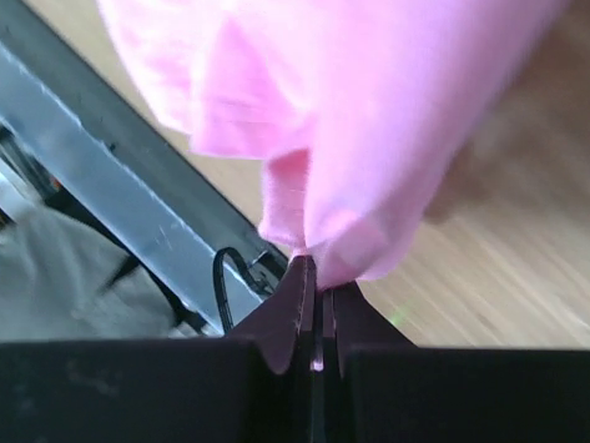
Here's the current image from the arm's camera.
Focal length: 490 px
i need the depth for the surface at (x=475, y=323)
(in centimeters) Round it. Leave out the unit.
21
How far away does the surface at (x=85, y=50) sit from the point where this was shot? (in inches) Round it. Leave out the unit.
12
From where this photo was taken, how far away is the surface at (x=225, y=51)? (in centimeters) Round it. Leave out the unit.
15
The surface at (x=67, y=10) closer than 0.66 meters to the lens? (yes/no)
Yes.
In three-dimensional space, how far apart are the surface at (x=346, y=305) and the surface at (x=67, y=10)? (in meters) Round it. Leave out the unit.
0.26
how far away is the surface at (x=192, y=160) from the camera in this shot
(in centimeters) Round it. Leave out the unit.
31
